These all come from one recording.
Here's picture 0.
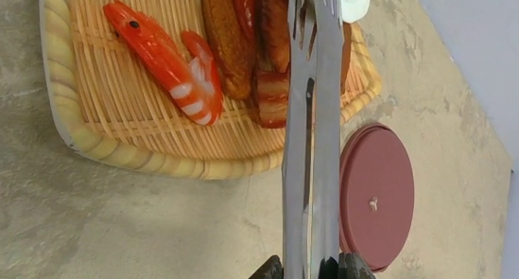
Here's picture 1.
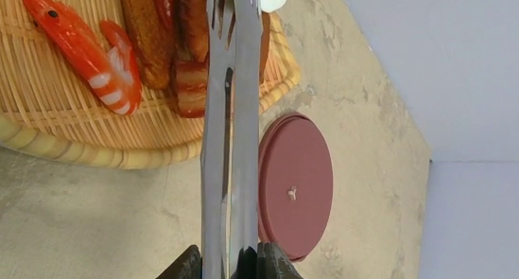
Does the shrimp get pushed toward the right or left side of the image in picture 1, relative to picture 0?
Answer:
left
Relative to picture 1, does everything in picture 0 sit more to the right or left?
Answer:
right
